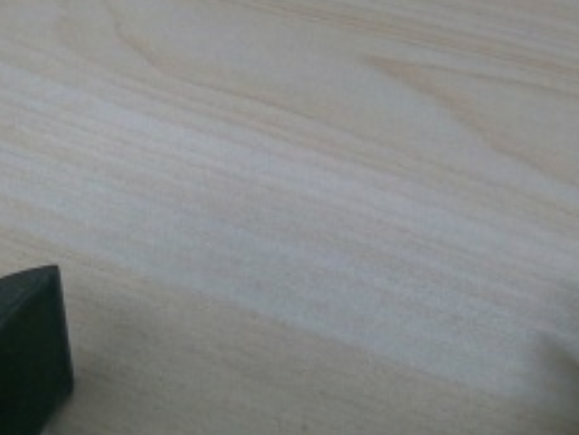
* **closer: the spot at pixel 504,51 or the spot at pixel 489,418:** the spot at pixel 489,418
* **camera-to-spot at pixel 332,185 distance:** 4.7 in
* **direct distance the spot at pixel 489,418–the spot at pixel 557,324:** 0.9 in
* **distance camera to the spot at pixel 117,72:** 5.3 in
